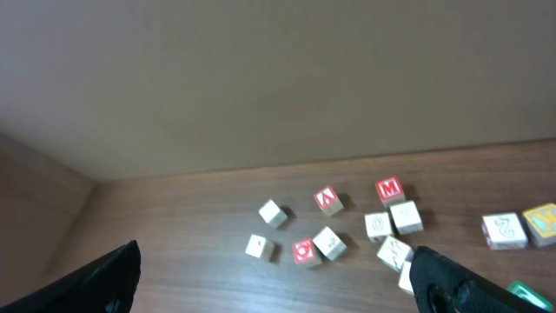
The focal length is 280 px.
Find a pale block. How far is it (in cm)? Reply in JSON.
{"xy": [502, 229], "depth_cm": 30.4}
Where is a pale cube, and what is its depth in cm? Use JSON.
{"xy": [406, 217], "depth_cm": 35.9}
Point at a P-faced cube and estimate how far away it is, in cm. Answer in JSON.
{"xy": [377, 220], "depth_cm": 37.6}
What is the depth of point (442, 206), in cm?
37.6
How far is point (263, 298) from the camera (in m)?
0.424
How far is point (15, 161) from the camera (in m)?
0.735
